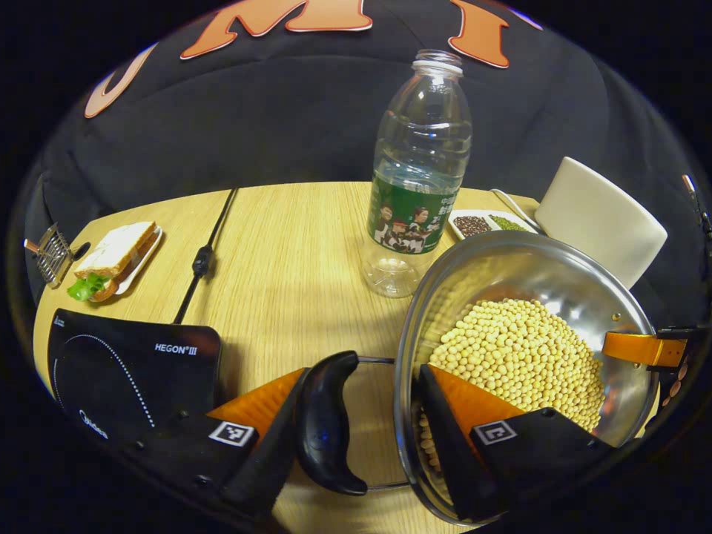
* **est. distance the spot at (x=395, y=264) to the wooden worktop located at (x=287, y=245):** 140 millimetres
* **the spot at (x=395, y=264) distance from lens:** 194 millimetres
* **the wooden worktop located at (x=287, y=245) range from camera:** 271 millimetres
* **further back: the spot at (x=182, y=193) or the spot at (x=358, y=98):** the spot at (x=182, y=193)
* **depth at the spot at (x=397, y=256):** 187 millimetres
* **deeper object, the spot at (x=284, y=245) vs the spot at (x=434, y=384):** the spot at (x=284, y=245)
